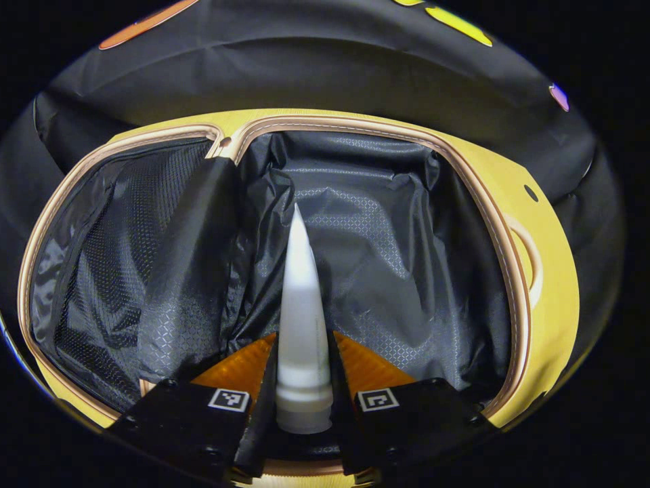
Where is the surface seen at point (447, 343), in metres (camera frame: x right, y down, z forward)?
(0.105, 0.092, 0.140)

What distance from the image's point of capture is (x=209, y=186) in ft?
0.390

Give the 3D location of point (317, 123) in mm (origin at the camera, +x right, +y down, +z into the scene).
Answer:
(-4, -132, 177)

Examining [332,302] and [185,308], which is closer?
[185,308]

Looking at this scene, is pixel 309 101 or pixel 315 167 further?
pixel 309 101

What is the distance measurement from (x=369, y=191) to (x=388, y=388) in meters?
0.189

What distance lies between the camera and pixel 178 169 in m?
0.146

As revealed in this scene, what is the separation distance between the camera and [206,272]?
108 mm

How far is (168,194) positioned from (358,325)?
0.189m

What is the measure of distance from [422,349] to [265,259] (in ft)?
0.497

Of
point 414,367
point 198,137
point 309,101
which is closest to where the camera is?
point 414,367

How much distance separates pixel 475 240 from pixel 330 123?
0.179 meters

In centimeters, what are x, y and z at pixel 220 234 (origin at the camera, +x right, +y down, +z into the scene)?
(-6.6, -0.7, 12.5)

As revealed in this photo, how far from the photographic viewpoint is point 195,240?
0.102m

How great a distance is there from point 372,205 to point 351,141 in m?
0.077

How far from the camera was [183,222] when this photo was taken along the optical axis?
104mm

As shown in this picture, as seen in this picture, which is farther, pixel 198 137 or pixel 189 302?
pixel 198 137

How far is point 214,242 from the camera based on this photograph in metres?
0.118

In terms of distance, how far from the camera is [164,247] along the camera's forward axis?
0.308 feet

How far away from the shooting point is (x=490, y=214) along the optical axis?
0.137 m

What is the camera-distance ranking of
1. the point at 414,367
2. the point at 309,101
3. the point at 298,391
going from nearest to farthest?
the point at 298,391, the point at 414,367, the point at 309,101

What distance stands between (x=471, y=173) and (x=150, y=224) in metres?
0.275

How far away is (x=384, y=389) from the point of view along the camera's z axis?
0.206 ft
